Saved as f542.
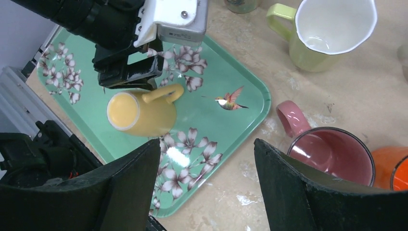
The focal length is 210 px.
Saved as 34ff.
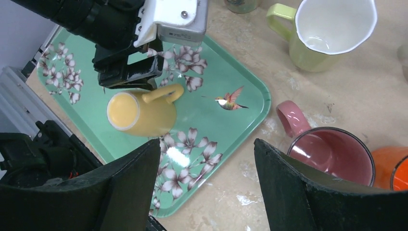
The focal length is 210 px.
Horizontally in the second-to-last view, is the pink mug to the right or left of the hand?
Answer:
Right
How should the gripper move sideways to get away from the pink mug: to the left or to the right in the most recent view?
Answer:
Left
